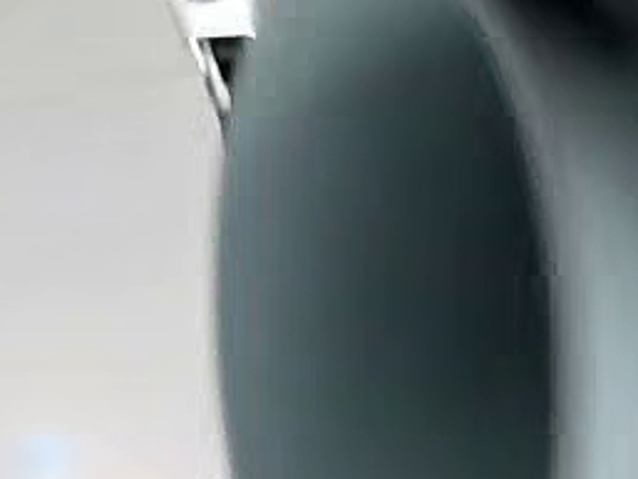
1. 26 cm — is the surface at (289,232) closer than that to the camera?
yes
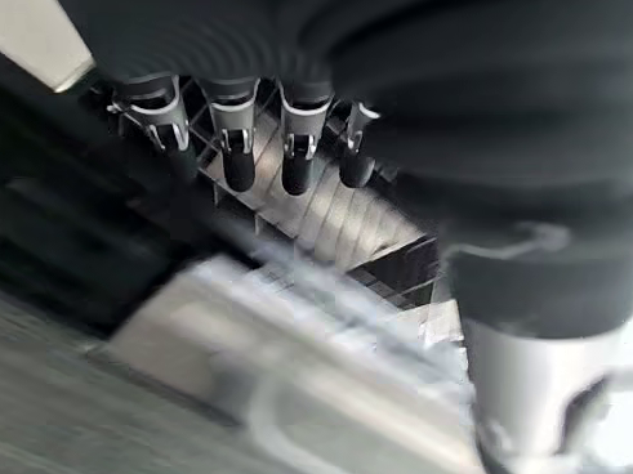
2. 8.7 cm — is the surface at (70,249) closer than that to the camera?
no
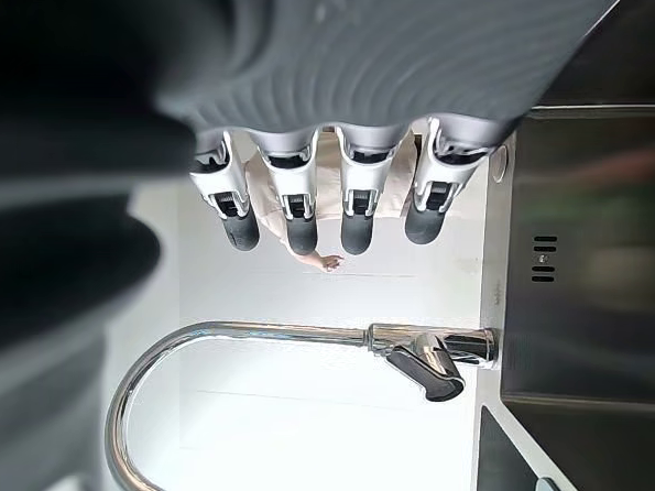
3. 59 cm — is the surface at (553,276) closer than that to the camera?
yes
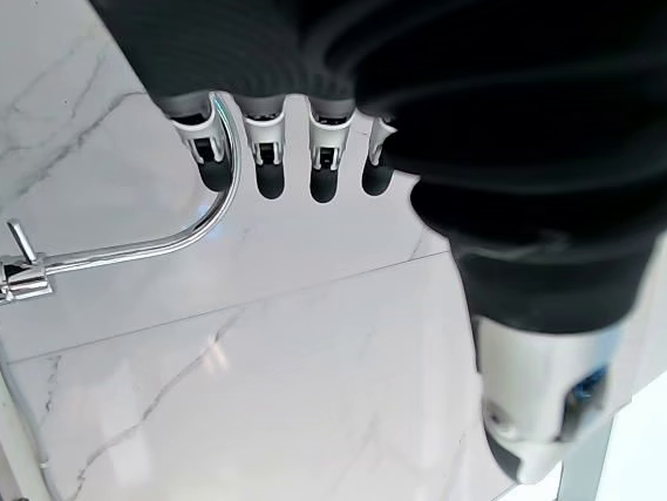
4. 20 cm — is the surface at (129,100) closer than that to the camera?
no
